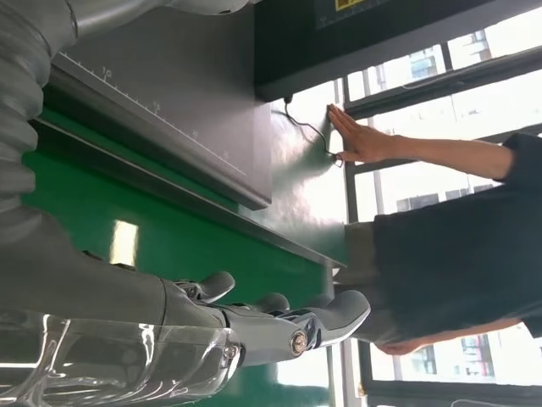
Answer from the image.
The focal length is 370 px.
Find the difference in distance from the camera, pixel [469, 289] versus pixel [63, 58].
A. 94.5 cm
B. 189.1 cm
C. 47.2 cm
C
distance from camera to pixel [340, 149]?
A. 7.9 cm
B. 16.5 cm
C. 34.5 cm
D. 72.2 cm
D
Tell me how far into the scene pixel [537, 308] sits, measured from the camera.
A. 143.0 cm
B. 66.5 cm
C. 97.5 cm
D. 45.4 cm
B
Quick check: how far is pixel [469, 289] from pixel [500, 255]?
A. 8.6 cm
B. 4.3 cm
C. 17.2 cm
A
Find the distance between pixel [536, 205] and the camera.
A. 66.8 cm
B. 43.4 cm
A
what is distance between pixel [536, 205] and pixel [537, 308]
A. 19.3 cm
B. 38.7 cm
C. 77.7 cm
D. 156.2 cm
A
